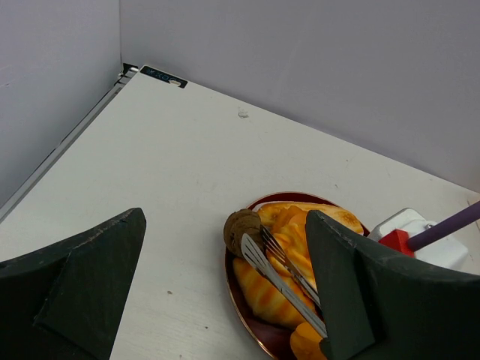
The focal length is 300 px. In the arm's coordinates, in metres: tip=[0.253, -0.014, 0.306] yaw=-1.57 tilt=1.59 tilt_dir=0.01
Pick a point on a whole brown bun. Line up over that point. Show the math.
Whole brown bun: pixel (241, 227)
Going straight down, the gripper lands at: (160, 343)
Error right in the picture ≈ 0.079 m
Error up in the picture ≈ 0.135 m
Picture right, in the arm's axes = (cos(yaw), sin(yaw)) = (cos(-1.57), sin(-1.57)) = (0.001, -1.000)
Picture up, in the arm's axes = (-sin(yaw), cos(yaw)) = (1.000, 0.001)
Move = error right · picture right + error up · picture up = 0.079 · (0.001, -1.000) + 0.135 · (1.000, 0.001) = (0.135, -0.079) m
Goal = tip + move = (0.253, -0.014) + (0.135, -0.079) = (0.388, -0.093) m
Distance to move = √(0.135² + (-0.079)²) = 0.156 m
Lined up to begin with (within 0.02 m)? 0.156 ≥ 0.02, so no
